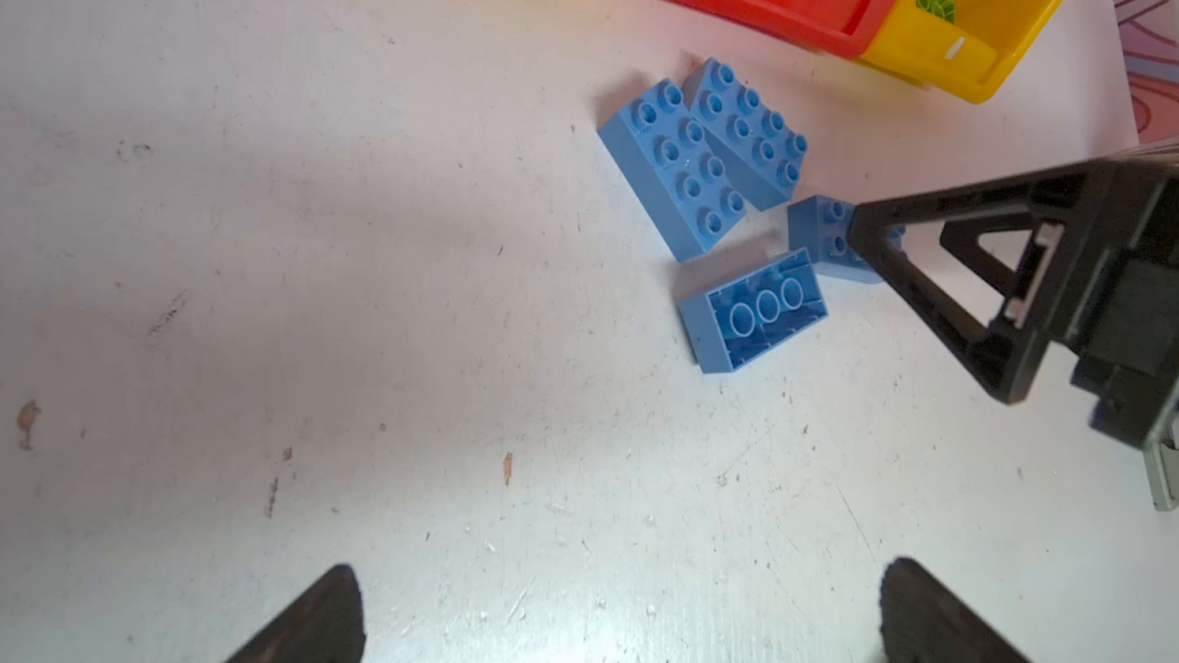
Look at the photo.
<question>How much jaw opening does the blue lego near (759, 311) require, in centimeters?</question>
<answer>About 3 centimeters, judging by the image.</answer>
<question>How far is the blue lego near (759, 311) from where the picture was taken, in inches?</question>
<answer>9 inches, roughly.</answer>
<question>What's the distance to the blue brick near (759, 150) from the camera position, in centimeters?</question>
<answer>Estimated at 23 centimeters.</answer>
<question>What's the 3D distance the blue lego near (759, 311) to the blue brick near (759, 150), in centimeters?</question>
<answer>approx 7 centimeters</answer>
